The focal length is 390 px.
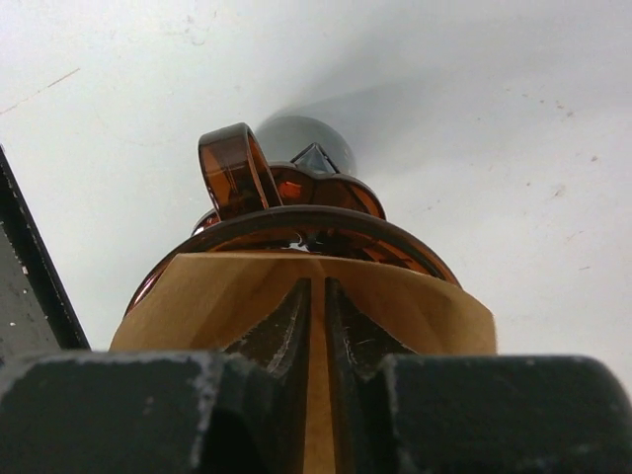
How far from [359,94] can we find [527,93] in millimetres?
127

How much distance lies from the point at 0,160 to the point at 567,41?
16.57 inches

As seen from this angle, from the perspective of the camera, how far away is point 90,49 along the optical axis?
0.255m

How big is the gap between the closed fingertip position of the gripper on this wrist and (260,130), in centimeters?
16.8

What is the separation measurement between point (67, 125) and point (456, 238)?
0.315 metres

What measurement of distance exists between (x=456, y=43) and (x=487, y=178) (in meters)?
0.105

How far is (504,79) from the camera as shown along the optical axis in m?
0.280

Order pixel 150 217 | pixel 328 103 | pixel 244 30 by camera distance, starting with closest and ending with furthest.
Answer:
pixel 244 30
pixel 328 103
pixel 150 217

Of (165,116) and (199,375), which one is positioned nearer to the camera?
(199,375)

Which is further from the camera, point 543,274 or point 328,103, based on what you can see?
point 543,274

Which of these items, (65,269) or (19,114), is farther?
(65,269)

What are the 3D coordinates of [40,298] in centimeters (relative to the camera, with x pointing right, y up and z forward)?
(-24.1, -5.1, 32.9)

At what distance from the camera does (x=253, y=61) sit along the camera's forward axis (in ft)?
0.867

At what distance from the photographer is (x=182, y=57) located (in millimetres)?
260

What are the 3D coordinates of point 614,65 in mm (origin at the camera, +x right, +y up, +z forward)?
(217, 128, 281)

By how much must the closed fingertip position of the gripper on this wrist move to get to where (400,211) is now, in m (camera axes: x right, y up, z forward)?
(0.067, 0.039, 0.169)

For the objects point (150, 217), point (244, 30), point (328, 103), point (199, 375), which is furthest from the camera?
point (150, 217)

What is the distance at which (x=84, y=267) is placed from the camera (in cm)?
32.0

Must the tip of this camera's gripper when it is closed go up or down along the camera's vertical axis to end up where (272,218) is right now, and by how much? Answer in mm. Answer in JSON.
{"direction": "up", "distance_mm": 22}

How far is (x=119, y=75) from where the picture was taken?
0.860 ft

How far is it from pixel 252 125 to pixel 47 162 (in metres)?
0.154

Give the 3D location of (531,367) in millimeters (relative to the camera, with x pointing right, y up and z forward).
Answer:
(18, -11, 33)

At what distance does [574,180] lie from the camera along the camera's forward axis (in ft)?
1.040

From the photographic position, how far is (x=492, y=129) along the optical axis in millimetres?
295

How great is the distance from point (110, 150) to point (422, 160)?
23.5cm

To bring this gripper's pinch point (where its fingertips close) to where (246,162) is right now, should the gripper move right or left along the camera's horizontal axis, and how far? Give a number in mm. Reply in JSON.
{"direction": "left", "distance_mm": 18}

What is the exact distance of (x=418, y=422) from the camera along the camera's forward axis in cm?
3.1
